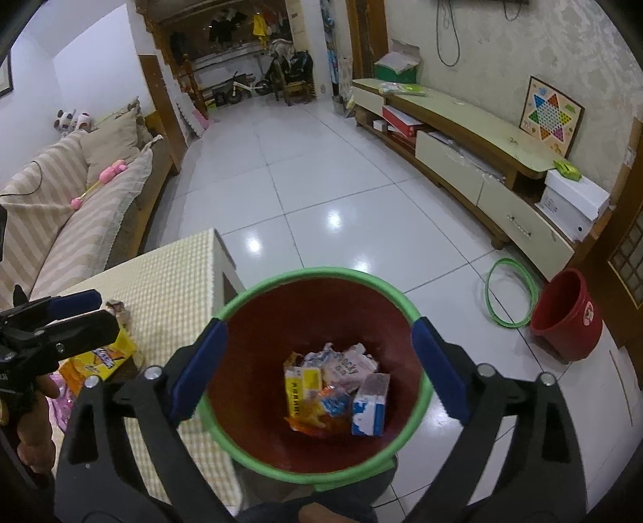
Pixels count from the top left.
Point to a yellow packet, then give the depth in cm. (302, 386), 35.0 cm
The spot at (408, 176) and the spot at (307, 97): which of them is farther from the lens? spot at (307, 97)
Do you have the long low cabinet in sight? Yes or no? yes
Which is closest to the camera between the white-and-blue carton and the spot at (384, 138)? white-and-blue carton
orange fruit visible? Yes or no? no
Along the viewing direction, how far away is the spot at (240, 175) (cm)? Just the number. 147.1
